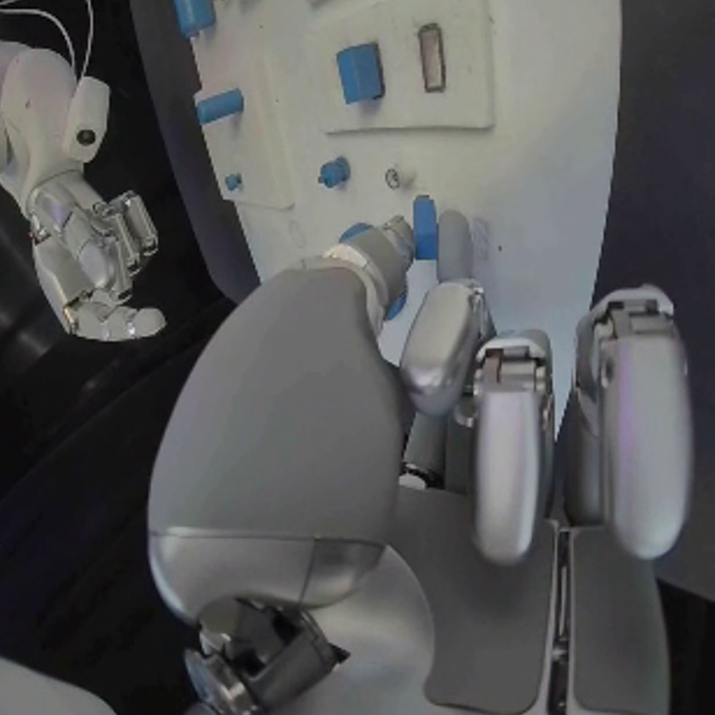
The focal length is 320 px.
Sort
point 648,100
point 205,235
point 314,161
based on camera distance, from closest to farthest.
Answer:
1. point 648,100
2. point 314,161
3. point 205,235

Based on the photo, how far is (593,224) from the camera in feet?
0.35

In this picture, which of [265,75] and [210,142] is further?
[210,142]

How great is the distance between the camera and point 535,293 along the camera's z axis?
0.478 ft

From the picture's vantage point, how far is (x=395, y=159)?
163 mm

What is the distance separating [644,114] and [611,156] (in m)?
0.02

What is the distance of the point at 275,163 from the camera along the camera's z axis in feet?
0.77

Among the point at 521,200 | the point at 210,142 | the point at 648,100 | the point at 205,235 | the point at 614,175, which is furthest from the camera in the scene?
the point at 205,235

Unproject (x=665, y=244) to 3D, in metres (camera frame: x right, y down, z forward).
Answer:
(0.129, -0.034, 0.087)

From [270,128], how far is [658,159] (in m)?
0.25

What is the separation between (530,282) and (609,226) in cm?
4.8

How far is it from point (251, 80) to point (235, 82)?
0.100ft

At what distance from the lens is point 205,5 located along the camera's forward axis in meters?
0.18

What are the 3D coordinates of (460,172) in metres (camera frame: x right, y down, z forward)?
(0.052, -0.074, 0.141)

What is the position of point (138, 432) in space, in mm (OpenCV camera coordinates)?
(-585, 176, 729)

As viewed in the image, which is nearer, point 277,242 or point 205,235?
point 277,242

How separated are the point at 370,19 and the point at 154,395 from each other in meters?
0.92

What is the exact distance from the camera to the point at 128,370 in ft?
2.85

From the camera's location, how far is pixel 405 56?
11.9cm

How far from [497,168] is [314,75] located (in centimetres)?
12.4

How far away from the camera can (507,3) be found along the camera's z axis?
82 mm

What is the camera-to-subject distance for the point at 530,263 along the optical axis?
0.458 ft

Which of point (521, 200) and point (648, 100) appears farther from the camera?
point (521, 200)
